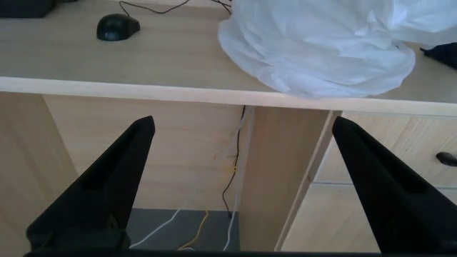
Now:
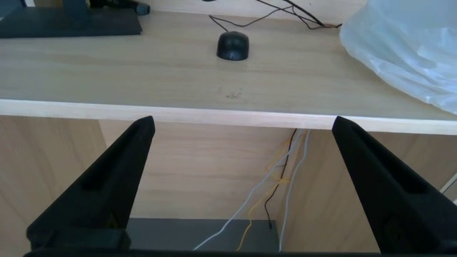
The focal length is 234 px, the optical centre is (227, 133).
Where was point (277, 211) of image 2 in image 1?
[235, 202]
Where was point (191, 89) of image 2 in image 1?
[33, 63]
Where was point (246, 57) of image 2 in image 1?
[126, 38]
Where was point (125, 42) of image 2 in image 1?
[20, 24]
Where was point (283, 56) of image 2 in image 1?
[167, 37]
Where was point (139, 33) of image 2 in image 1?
[42, 16]
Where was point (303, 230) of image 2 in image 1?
[247, 219]
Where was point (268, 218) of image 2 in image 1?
[226, 209]
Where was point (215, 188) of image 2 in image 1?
[171, 177]
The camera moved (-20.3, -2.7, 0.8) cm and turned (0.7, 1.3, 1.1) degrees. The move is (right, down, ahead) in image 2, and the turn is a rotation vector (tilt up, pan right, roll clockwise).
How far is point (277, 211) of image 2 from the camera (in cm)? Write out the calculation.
In image 1: (235, 202)
Lens distortion: small
Corrected for the turn = (235, 202) rotated by (-0.7, -1.3, -1.1) degrees = (231, 205)
Parallax in x = 231 - 277 = -46 px
Pixels from centre = 231 - 227 = 4 px
Depth = (focal length × move right - pixels from centre × move ahead) / parallax = (234 × (-20.3) - 4 × 0.8) / (-46) = (-4750.2 - 3.2) / (-46) = -4753.4 / (-46) = 103.3 cm
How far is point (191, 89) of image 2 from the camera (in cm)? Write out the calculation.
In image 1: (33, 63)
Lens distortion: small
Corrected for the turn = (33, 63) rotated by (-0.7, -1.3, -1.1) degrees = (23, 69)
Parallax in x = 23 - 191 = -168 px
Pixels from centre = 23 - 227 = -204 px
Depth = (focal length × move right - pixels from centre × move ahead) / parallax = (234 × (-20.3) - (-204) × 0.8) / (-168) = (-4750.2 - (-163.2)) / (-168) = -4587 / (-168) = 27.3 cm
